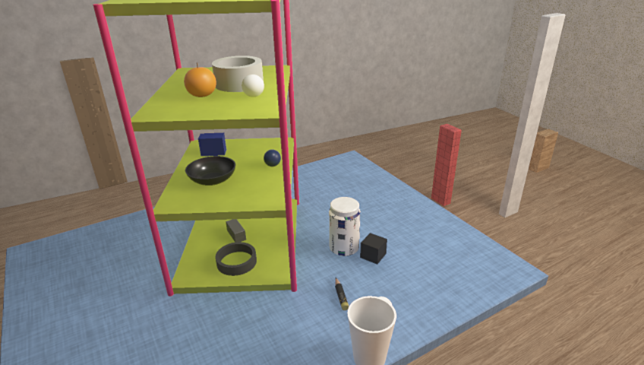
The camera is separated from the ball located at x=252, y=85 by 831 millimeters.
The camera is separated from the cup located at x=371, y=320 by 798 millimeters.
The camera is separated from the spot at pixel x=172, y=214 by 851 millimeters.
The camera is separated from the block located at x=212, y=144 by 1053 millimeters.
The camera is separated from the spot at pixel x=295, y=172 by 1202 millimeters.
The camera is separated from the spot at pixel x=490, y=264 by 1018 millimeters.
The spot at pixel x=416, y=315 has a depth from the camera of 886 millimeters.
